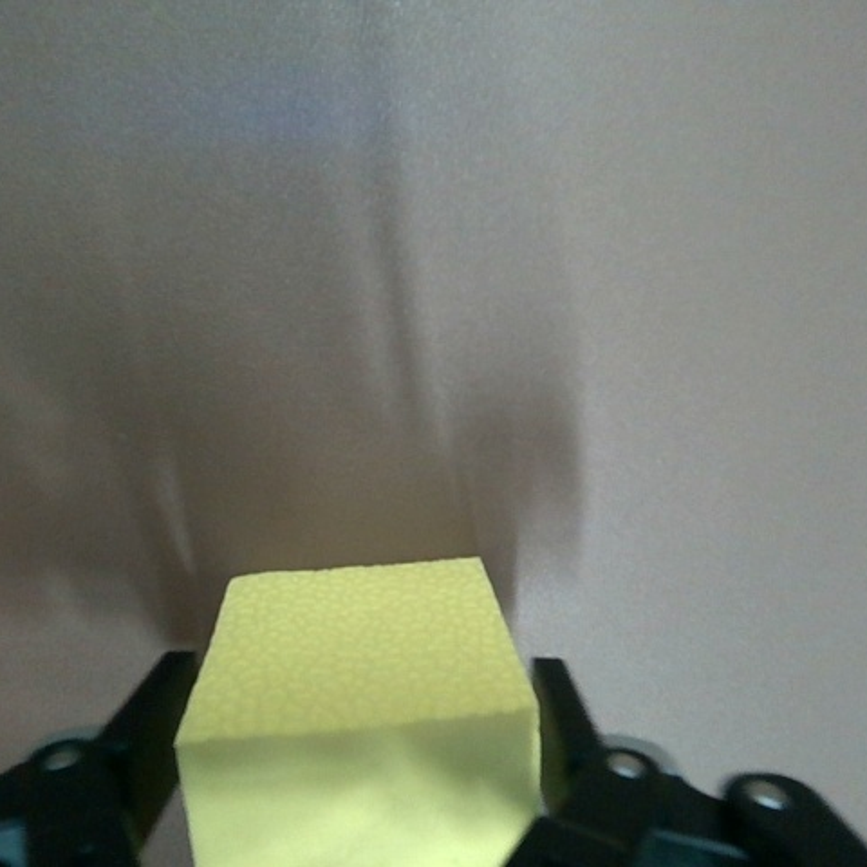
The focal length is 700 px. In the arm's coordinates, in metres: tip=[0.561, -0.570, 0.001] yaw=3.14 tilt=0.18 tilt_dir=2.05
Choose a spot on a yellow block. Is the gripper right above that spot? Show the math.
Yellow block: pixel (360, 727)
Spot straight below the gripper: (363, 682)
Gap right in the image ≈ -0.001 m
Gap up in the image ≈ 0.028 m, ignoring height (the point only appears below the landing spot because of the viewpoint)
Image right, in the arm's axes = (cos(yaw), sin(yaw)) = (cos(3.14), sin(3.14)) = (-1.000, 0.002)
Image up, in the arm's axes = (-sin(yaw), cos(yaw)) = (-0.002, -1.000)
Move = gap right * image right + gap up * image up = -0.001 * (-1.000, 0.002) + 0.028 * (-0.002, -1.000) = (0.001, -0.028) m
New position = tip + move = (0.561, -0.570) + (0.001, -0.028) = (0.562, -0.598) m
Distance to move = sqrt(0.001^2 + (-0.028)^2) = 0.028 m
Lined up (within 0.02 m)? 0.028 >= 0.02, so no
